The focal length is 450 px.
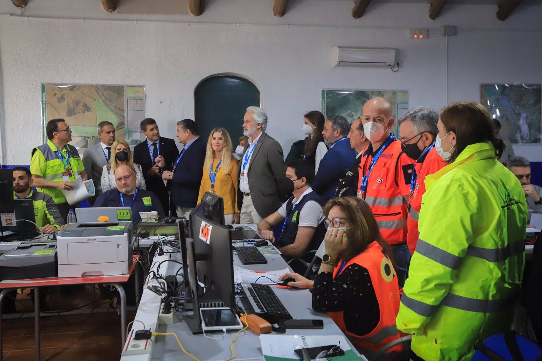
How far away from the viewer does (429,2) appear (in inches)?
250

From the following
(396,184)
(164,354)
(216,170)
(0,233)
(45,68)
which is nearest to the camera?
(164,354)

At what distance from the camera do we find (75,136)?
19.5ft

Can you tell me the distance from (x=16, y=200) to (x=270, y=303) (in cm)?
250

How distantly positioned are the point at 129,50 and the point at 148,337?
16.7ft

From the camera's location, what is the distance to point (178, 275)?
2.50 meters

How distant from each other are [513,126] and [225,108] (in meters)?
4.13

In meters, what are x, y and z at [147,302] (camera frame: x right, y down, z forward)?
(-0.55, 0.55, 2.04)

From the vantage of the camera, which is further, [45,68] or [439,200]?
[45,68]

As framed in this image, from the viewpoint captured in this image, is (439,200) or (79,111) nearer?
(439,200)

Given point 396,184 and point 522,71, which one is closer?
point 396,184

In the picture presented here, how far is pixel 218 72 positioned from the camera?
6109 mm

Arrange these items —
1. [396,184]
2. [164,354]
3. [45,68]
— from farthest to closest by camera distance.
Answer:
[45,68] → [396,184] → [164,354]

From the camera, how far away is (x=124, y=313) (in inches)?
104

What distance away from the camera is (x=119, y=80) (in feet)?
19.5

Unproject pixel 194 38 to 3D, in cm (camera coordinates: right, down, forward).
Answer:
(-102, -189, 604)

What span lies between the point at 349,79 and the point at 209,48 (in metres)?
1.97

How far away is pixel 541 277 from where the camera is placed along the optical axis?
1680mm

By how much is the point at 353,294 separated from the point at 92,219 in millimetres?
2205

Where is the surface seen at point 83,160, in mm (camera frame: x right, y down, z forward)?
(-2172, -232, 5270)

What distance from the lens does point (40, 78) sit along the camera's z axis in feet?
19.1

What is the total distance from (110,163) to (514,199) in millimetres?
4104

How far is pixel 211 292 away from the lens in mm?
1856
